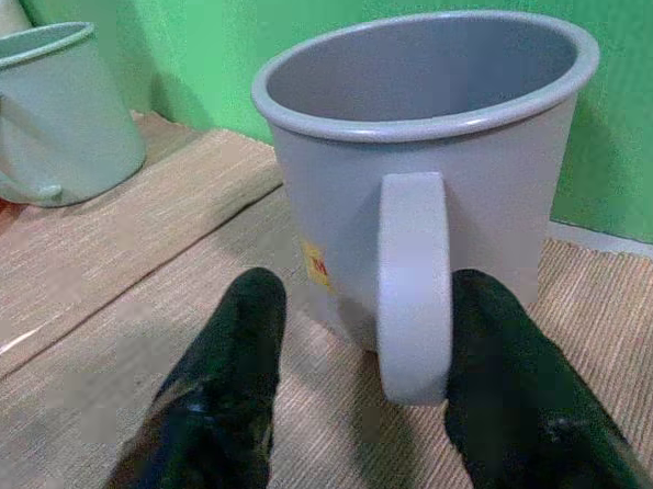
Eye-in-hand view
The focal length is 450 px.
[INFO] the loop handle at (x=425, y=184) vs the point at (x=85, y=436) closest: loop handle at (x=425, y=184)
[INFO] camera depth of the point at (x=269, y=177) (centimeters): 27.0
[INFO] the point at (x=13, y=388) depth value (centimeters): 17.4
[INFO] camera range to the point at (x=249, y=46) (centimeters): 25.4
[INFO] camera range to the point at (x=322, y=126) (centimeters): 9.6
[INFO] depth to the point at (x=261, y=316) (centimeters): 7.9
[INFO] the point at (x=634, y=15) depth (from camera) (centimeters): 13.2
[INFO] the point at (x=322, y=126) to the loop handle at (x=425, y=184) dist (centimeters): 2.6
